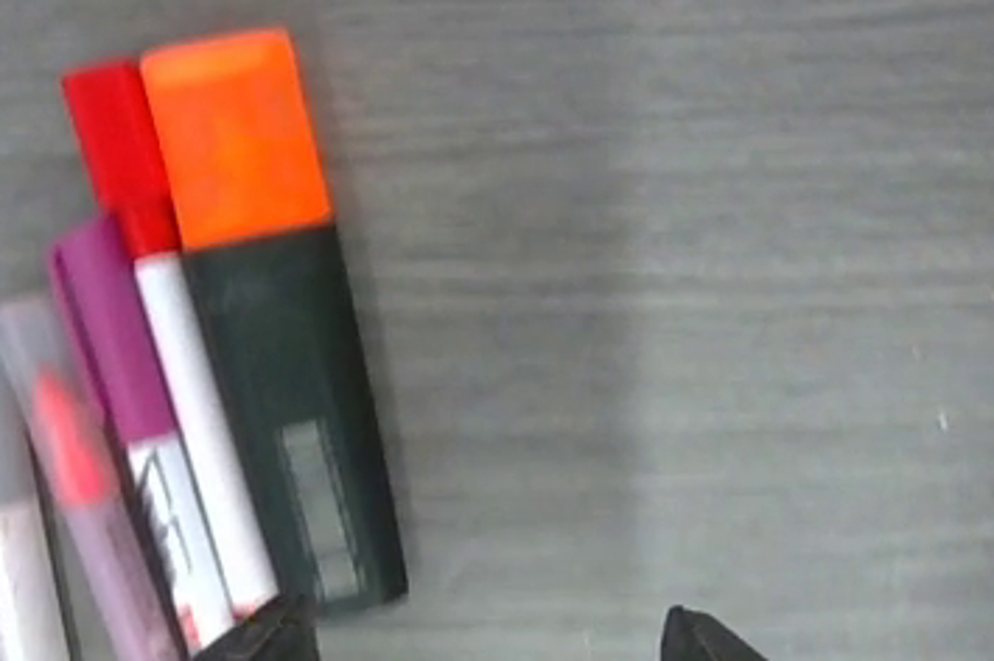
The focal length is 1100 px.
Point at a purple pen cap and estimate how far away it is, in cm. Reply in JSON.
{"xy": [88, 256], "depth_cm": 19.4}
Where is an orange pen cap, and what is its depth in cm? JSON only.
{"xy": [225, 93], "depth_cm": 18.4}
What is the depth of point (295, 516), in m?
0.203
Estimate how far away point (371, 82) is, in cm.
20.0
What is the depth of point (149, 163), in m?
0.190
